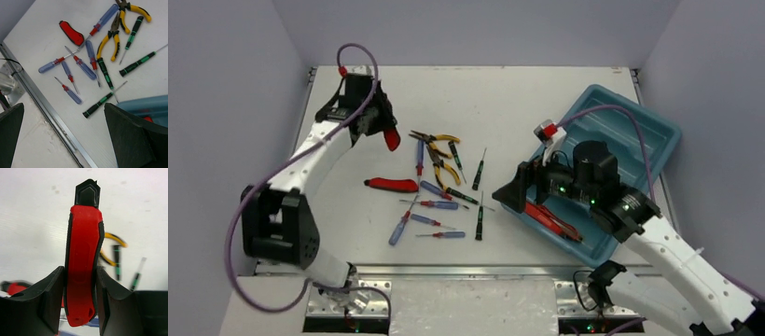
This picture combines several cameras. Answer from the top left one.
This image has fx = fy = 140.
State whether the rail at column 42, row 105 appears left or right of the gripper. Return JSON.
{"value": "left"}

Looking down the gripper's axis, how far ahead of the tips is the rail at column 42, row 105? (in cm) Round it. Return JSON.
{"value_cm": 18}

